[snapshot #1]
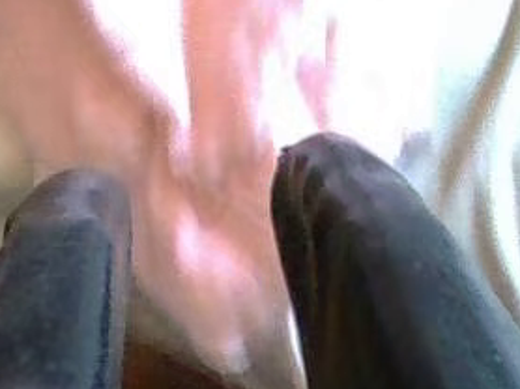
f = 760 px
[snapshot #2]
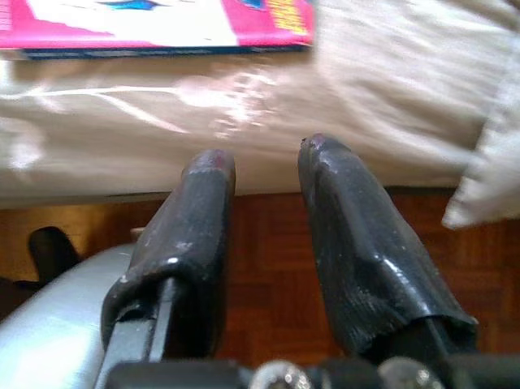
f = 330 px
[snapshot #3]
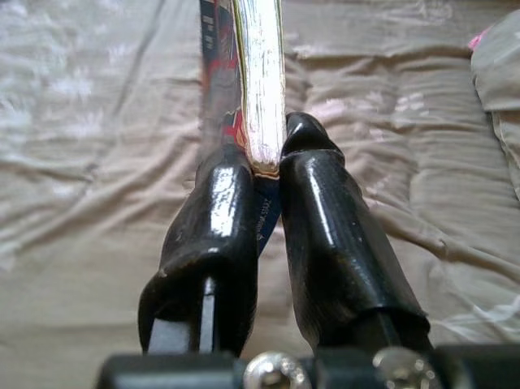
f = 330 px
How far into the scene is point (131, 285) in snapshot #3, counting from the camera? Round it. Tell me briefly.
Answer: Approximately 35 centimeters.
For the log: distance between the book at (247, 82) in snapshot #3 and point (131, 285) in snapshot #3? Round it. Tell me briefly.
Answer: That's roughly 32 centimeters.
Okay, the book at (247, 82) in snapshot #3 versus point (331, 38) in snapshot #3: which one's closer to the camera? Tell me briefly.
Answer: the book at (247, 82) in snapshot #3
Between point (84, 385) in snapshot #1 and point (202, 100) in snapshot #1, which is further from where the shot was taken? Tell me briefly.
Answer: That's point (202, 100) in snapshot #1.
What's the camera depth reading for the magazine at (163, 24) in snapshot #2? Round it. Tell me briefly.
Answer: It's 23 centimeters away.
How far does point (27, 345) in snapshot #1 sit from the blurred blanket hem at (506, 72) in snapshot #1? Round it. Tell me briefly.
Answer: Looks like 23 centimeters.
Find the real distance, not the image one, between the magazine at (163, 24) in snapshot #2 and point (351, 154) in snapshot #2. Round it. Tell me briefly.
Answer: Close to 21 centimeters.
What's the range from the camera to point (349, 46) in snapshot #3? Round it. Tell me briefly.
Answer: Approximately 57 centimeters.
